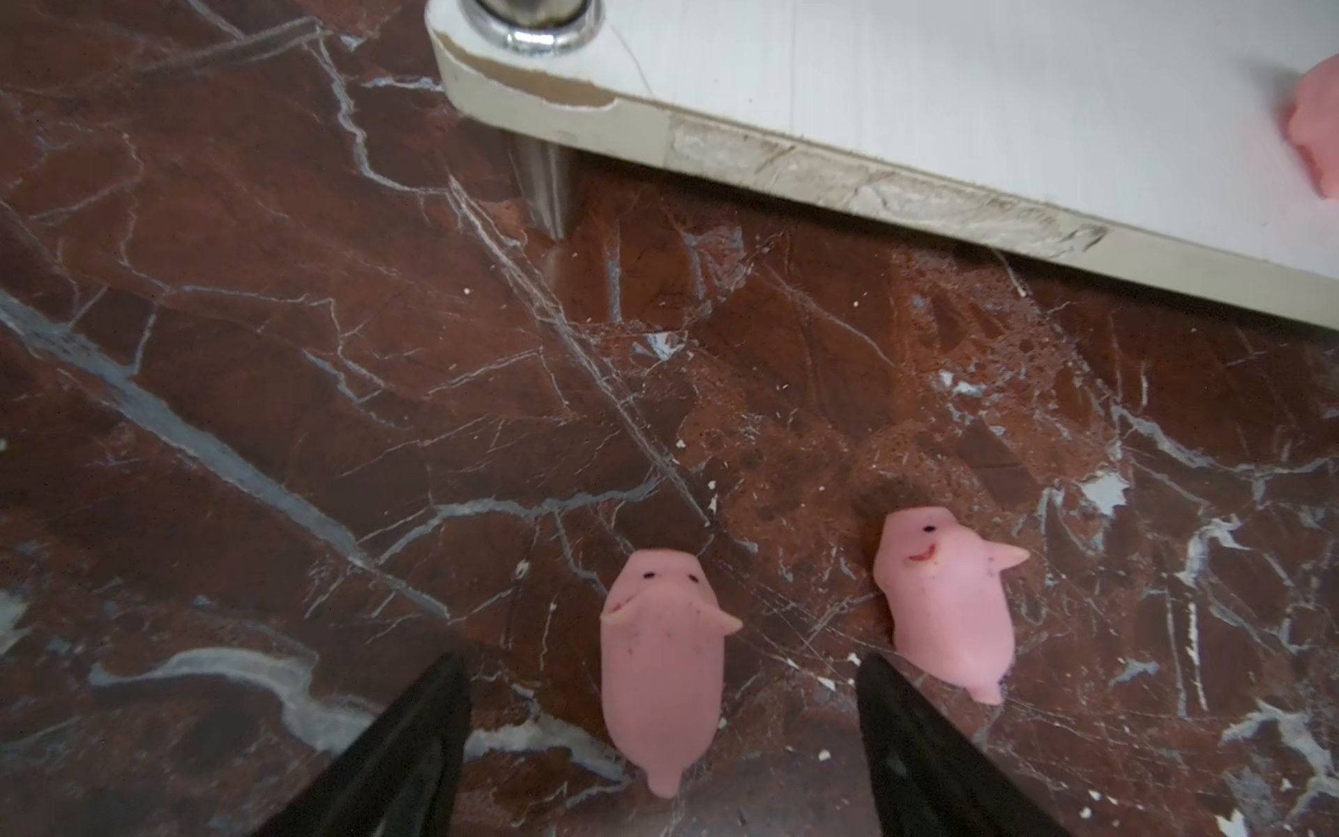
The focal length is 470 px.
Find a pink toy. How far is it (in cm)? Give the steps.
Location: (667, 626)
Opposite edges: (602, 658), (723, 687)
Apparent span = sqrt((723 - 602)^2 + (687 - 658)^2) = 124 px
Real span ≈ 3.0 cm
Distance from the camera = focal length * real span / apparent span = 470 * 3.0 / 124 = 11.4 cm
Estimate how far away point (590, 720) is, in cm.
12.5
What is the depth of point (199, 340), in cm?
13.4
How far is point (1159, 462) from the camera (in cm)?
18.5
